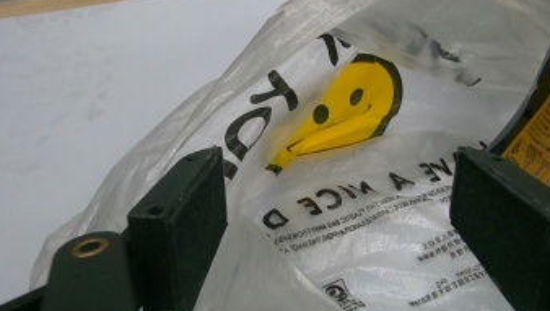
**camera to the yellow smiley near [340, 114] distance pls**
23.2 centimetres

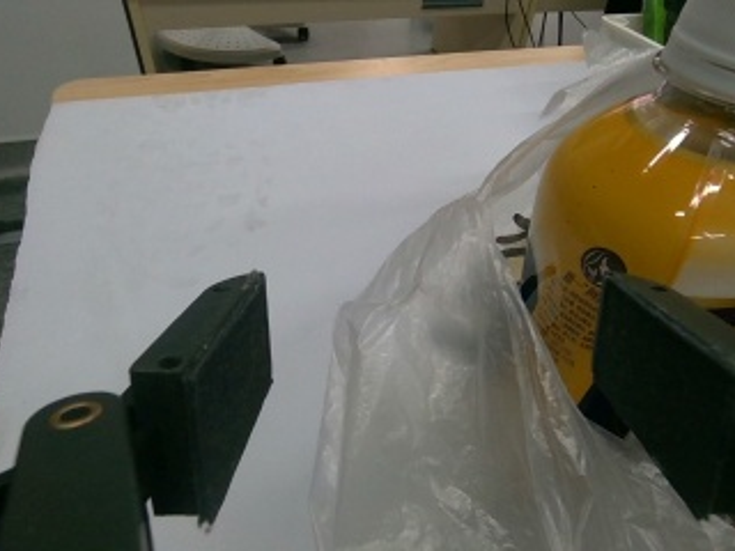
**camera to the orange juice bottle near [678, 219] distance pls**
10.0 centimetres

